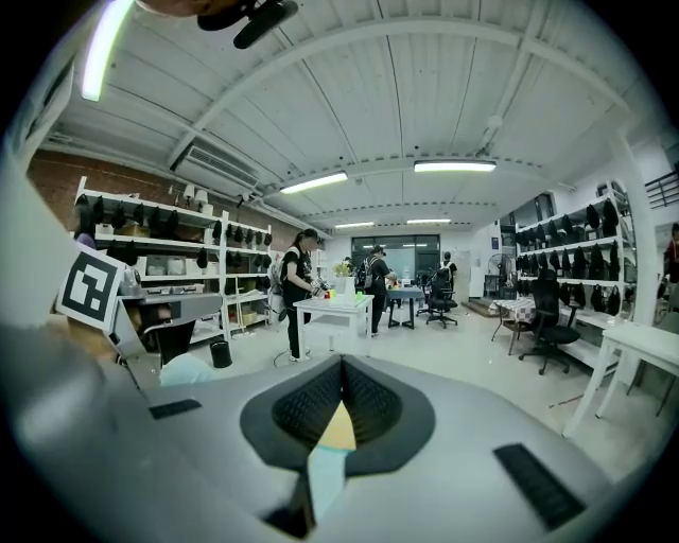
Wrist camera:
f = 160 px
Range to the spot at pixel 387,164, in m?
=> 2.226 m
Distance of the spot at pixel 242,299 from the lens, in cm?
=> 245.2 cm
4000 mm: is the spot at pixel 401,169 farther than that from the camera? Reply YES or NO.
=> NO
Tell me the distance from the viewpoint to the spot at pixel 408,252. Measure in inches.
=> 186.0 in
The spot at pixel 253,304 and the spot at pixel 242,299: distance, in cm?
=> 77.4 cm
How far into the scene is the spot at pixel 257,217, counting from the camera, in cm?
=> 341.8 cm
